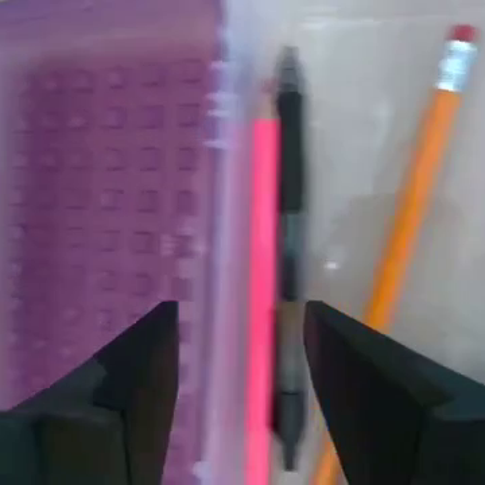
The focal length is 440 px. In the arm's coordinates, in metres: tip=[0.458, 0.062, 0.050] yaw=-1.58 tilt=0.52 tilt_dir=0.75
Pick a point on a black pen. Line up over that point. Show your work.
Black pen: pixel (288, 231)
Going straight down, the gripper lands at: (272, 309)
Error right in the picture ≈ 0.005 m
Error up in the picture ≈ 0.025 m
Picture right, in the arm's axes = (cos(yaw), sin(yaw)) = (cos(-1.58), sin(-1.58)) = (-0.009, -1.000)
Picture up, in the arm's axes = (-sin(yaw), cos(yaw)) = (1.000, -0.009)
Move = error right × picture right + error up × picture up = 0.005 × (-0.009, -1.000) + 0.025 × (1.000, -0.009) = (0.025, -0.005) m
Target = tip + move = (0.458, 0.062) + (0.025, -0.005) = (0.483, 0.057) m
Distance to move = √(0.025² + (-0.005)²) = 0.025 m
Lined up before the move (within 0.02 m)? 0.025 ≥ 0.02, so no
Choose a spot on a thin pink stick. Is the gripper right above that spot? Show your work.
Thin pink stick: pixel (262, 256)
Going straight down, the gripper lands at: (272, 309)
Error right in the picture ≈ -0.003 m
Error up in the picture ≈ 0.017 m
Picture right, in the arm's axes = (cos(yaw), sin(yaw)) = (cos(-1.58), sin(-1.58)) = (-0.009, -1.000)
Picture up, in the arm's axes = (-sin(yaw), cos(yaw)) = (1.000, -0.009)
Move = error right × picture right + error up × picture up = -0.003 × (-0.009, -1.000) + 0.017 × (1.000, -0.009) = (0.017, 0.003) m
Target = tip + move = (0.458, 0.062) + (0.017, 0.003) = (0.475, 0.065) m
Distance to move = √(0.017² + 0.003²) = 0.017 m
Lined up (within 0.02 m)? 0.017 < 0.02, so yes
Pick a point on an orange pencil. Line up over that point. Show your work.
Orange pencil: pixel (403, 231)
Going straight down, the gripper lands at: (272, 309)
Error right in the picture ≈ 0.039 m
Error up in the picture ≈ 0.024 m
Picture right, in the arm's axes = (cos(yaw), sin(yaw)) = (cos(-1.58), sin(-1.58)) = (-0.009, -1.000)
Picture up, in the arm's axes = (-sin(yaw), cos(yaw)) = (1.000, -0.009)
Move = error right × picture right + error up × picture up = 0.039 × (-0.009, -1.000) + 0.024 × (1.000, -0.009) = (0.024, -0.039) m
Target = tip + move = (0.458, 0.062) + (0.024, -0.039) = (0.482, 0.023) m
Distance to move = √(0.024² + (-0.039)²) = 0.046 m
Lined up before the move (within 0.02 m)? 0.046 ≥ 0.02, so no
